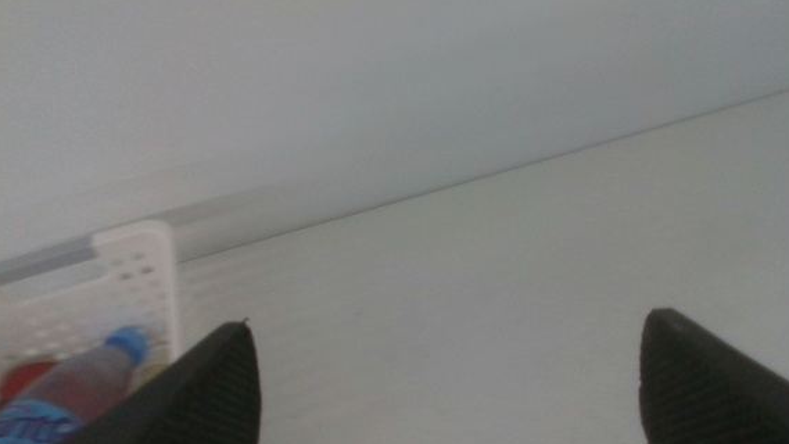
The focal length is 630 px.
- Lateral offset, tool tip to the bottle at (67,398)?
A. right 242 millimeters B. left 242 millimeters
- B
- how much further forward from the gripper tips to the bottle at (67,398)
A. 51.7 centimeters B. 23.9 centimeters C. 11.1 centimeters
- B
